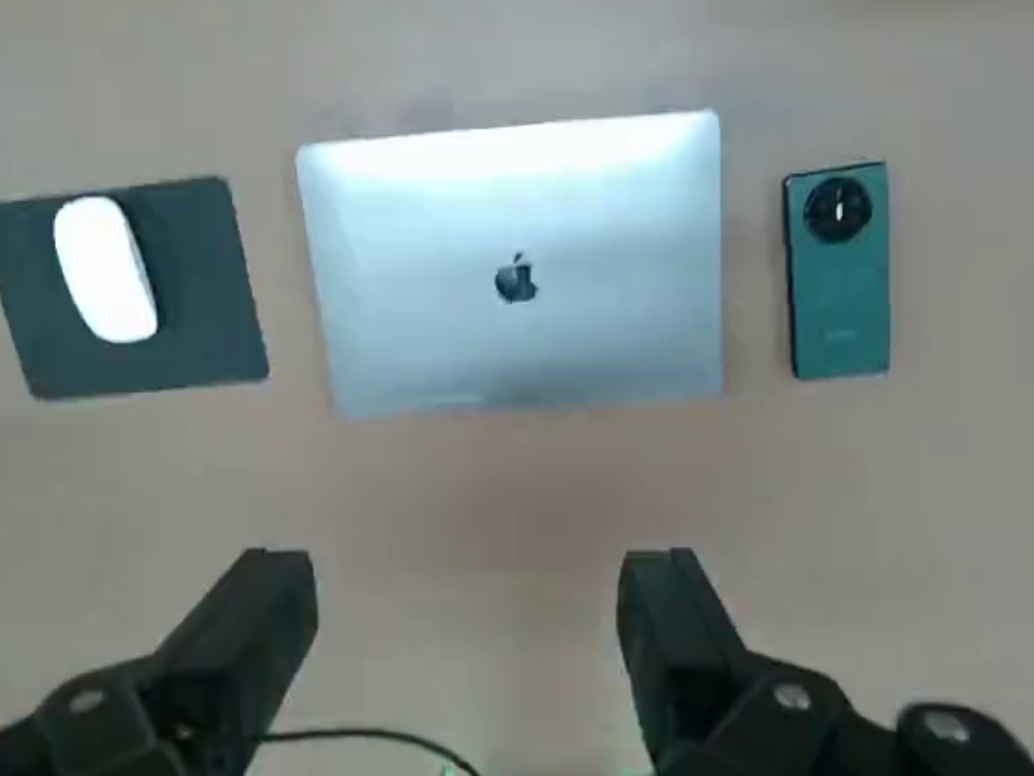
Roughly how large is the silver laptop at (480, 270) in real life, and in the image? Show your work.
True size ≈ 30.7 cm
Edges: (315, 283), (721, 252)
Size in the image = √((721 − 315)² + (283 − 252)²) = 407 px
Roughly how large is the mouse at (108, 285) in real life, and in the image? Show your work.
True size ≈ 11.6 cm
Edges: (79, 197), (128, 344)
Size in the image = √((128 − 79)² + (344 − 197)²) = 155 px
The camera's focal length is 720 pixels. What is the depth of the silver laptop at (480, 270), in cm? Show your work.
Depth = focal length × true size / size in the image = 720 × 30.7 / 407 = 54.3 cm
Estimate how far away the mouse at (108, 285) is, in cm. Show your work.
Depth = focal length × true size / size in the image = 720 × 11.6 / 155 = 53.9 cm
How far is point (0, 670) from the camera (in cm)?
66.7
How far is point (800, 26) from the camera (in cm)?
48.9
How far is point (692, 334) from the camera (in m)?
0.55
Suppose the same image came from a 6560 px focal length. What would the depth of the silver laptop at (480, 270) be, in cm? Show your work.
Depth = focal length × true size / size in the image = 6560 × 30.7 / 407 = 494.8 cm
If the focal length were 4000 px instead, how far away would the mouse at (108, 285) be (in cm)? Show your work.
Depth = focal length × true size / size in the image = 4000 × 11.6 / 155 = 299.4 cm
